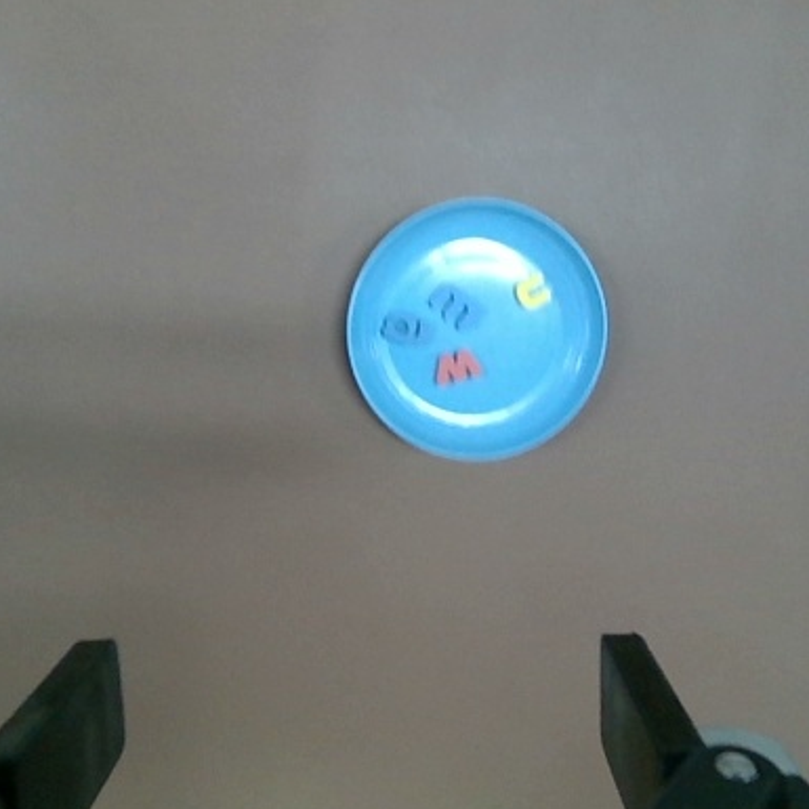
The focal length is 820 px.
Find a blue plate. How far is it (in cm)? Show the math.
Pixel: (480, 316)
Endpoints: (347, 329), (606, 329)
Size in pixels = 606 - 347 = 259 px
Actual size ≈ 19.6 cm
Depth = focal length × actual size / size in pixels = 820 × 19.6 / 259 = 62.1 cm
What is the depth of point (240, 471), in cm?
64.5
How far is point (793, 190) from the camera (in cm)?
63.1
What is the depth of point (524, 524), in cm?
66.1
